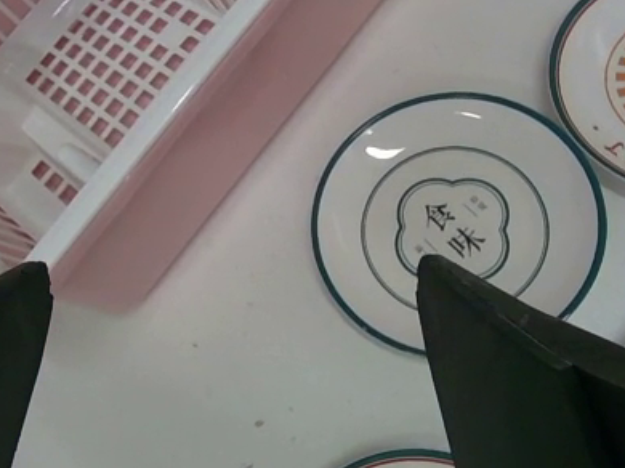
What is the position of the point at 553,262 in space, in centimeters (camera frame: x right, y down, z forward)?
(14.6, 1.6, 40.2)

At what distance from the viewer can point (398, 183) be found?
0.444m

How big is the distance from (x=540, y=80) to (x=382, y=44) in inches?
4.65

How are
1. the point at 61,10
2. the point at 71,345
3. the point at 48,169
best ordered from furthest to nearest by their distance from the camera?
the point at 61,10
the point at 48,169
the point at 71,345

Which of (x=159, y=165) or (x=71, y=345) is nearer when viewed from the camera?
(x=159, y=165)

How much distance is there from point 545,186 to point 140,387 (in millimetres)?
305

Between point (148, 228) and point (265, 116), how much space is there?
0.378ft

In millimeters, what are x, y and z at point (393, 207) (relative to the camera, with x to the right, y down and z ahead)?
(54, -19, 439)

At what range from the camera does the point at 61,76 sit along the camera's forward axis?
1.755ft

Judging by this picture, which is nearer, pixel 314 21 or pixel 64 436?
pixel 314 21

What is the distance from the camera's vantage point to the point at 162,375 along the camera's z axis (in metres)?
0.444

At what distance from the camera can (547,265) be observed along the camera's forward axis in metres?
0.403

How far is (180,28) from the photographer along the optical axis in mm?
516

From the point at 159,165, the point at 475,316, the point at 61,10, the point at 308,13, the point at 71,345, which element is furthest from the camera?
the point at 61,10

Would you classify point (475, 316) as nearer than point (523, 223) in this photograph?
Yes

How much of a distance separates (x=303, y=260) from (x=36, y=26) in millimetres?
337

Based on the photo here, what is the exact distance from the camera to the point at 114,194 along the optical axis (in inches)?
12.82

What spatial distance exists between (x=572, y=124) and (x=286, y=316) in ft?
0.736

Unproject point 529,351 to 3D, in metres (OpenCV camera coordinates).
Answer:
(0.030, 0.016, 0.092)

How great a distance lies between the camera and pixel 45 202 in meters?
0.497

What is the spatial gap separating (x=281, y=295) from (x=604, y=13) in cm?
29.4

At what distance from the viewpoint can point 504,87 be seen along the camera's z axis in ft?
1.479

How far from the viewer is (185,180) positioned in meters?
0.395
